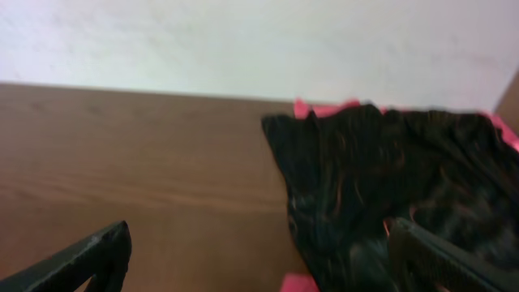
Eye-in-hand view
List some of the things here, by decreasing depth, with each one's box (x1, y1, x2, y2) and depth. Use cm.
pink cloth: [294, 98, 519, 151]; 53.5 cm
dark green cloth: [262, 105, 519, 291]; 37.8 cm

